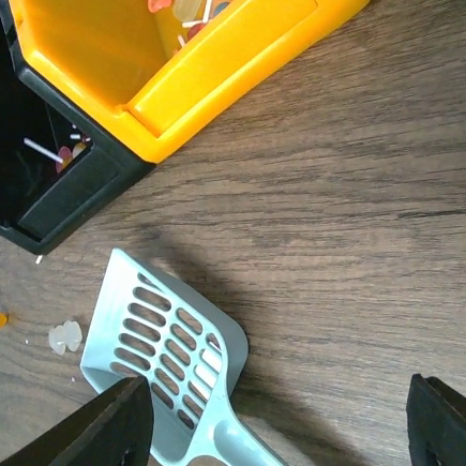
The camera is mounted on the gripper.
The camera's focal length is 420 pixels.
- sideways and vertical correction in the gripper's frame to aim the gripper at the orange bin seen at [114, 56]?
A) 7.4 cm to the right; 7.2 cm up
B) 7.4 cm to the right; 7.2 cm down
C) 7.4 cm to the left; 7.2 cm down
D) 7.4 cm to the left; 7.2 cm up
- D) 7.4 cm to the left; 7.2 cm up
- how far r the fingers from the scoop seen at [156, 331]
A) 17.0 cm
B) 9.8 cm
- A) 17.0 cm
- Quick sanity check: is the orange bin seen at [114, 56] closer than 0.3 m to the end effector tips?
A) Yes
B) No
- A) Yes
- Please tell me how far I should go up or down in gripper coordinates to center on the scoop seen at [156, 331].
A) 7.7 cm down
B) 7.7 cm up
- A) 7.7 cm down
